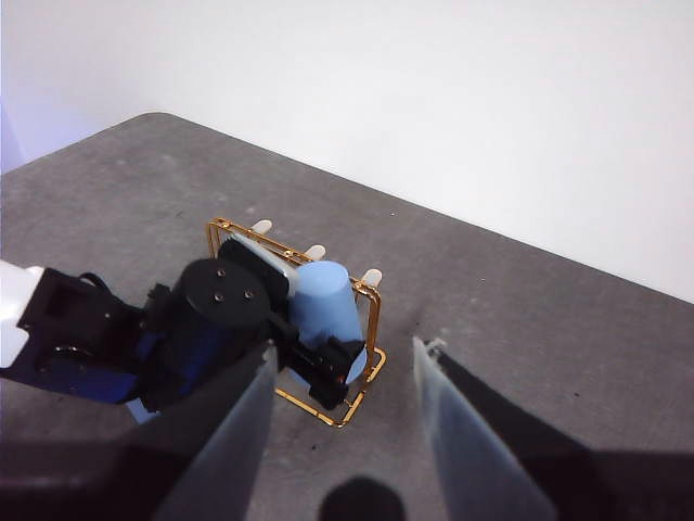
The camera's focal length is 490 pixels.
Operator: I want to know how far the surface at [41, 138] is from the camera.
[A] 65 cm
[B] 131 cm
[C] 33 cm
Robot: B
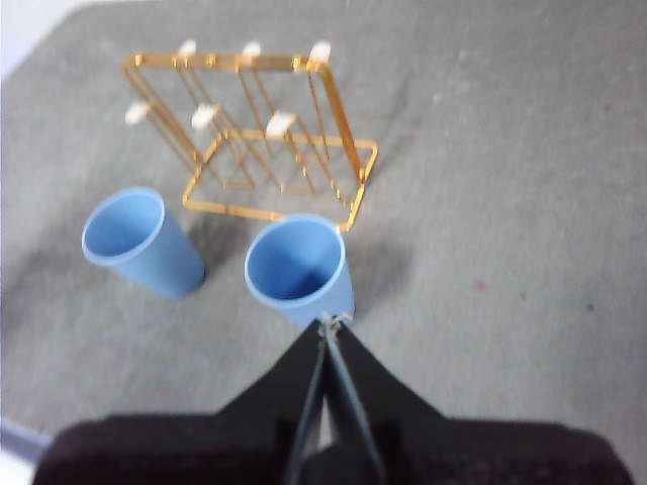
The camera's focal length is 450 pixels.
Operator: I want to know how far the surface at [75, 38] is from the camera.
[A] 88 cm
[B] 132 cm
Robot: A
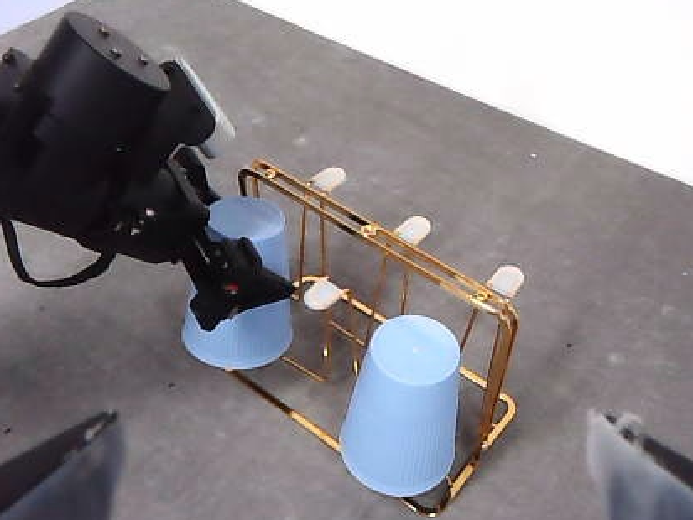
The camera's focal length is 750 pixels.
Operator: I want to know how far the surface at [534, 158] is from the camera.
[A] 47 cm
[B] 148 cm
[C] 83 cm
[D] 26 cm
Robot: C
